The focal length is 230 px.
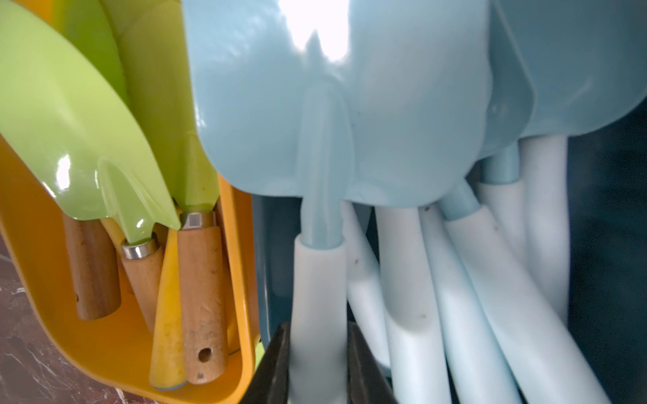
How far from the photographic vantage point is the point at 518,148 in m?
0.10

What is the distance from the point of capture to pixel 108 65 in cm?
11.6

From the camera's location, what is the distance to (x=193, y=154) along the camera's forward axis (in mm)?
131

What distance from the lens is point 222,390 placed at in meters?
0.14

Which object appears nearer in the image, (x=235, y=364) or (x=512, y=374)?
(x=512, y=374)

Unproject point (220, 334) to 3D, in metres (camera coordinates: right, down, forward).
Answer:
(-0.055, 0.070, 0.130)

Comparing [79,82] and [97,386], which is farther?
[97,386]

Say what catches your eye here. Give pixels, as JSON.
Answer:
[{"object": "dark blue box", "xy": [273, 252]}, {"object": "light blue shovel", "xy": [332, 115]}]

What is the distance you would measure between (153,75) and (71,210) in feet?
0.29

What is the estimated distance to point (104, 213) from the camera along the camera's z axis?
0.444 feet

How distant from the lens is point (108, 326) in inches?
7.00

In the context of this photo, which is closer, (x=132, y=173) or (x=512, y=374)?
(x=512, y=374)

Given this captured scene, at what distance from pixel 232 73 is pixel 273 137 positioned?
0.02 meters

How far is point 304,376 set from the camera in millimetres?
73

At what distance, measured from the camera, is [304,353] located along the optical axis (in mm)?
73

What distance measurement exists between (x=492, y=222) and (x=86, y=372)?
26.4cm

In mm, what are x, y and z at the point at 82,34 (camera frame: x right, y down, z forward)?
(-113, -76, 109)

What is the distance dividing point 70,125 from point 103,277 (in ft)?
0.31
